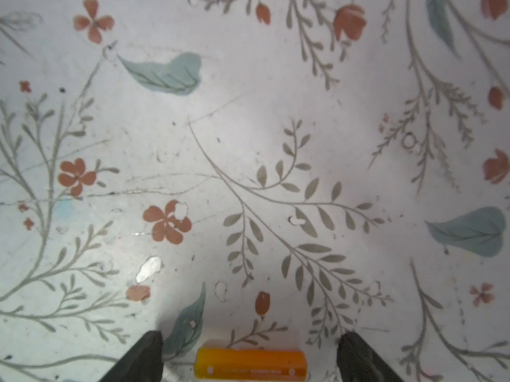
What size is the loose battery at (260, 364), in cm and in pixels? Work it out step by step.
Actual size: about 4.4 cm
Edges: (195, 363), (307, 366)
Apparent size = sqrt((307 - 195)^2 + (366 - 363)^2) = 112 px
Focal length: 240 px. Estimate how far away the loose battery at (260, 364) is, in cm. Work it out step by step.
Depth = focal length * actual size / apparent size = 240 * 4.4 / 112 = 9.4 cm
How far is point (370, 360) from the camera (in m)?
0.076
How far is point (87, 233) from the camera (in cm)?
9.1
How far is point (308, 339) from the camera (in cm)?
10.1
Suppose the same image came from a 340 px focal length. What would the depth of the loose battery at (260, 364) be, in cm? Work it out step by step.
Depth = focal length * actual size / apparent size = 340 * 4.4 / 112 = 13.4 cm
